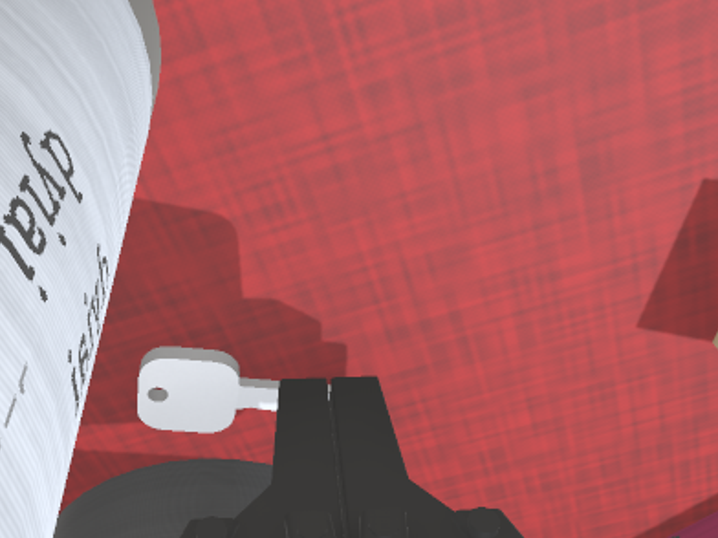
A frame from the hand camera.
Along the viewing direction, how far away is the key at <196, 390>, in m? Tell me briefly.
Maybe 0.148 m.
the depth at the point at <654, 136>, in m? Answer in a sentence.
I'd estimate 0.132 m.
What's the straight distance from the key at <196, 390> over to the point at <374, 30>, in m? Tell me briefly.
roughly 0.076 m
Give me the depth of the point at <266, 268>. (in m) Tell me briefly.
Maybe 0.138 m.
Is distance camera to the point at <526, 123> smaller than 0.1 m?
No
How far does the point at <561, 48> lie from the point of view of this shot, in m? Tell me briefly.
0.121 m.
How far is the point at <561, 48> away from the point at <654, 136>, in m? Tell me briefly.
About 0.024 m apart.
